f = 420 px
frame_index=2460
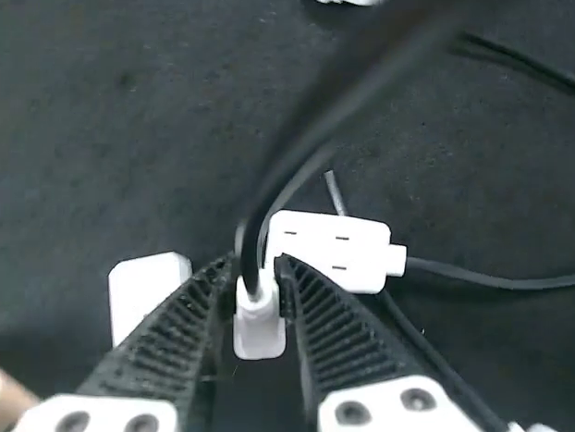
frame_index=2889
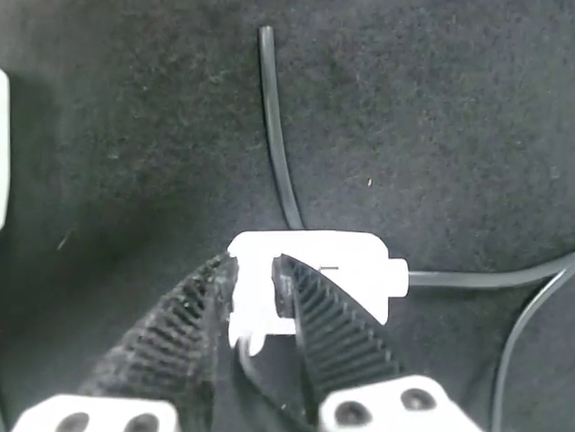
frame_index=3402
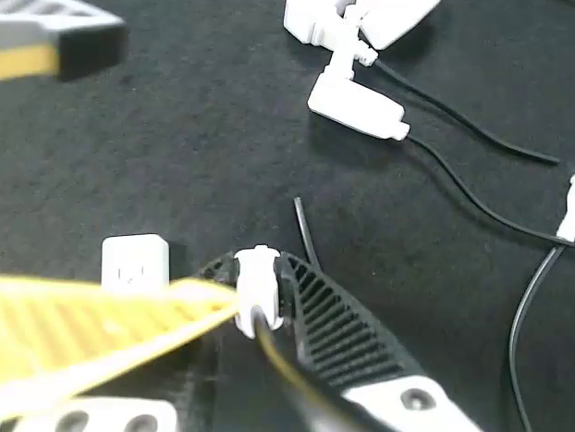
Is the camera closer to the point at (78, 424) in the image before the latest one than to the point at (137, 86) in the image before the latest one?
Yes.
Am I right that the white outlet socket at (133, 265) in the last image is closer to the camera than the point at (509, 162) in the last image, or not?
Yes.
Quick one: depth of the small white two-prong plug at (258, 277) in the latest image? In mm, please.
122 mm.
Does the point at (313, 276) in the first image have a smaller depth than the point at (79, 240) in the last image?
Yes.
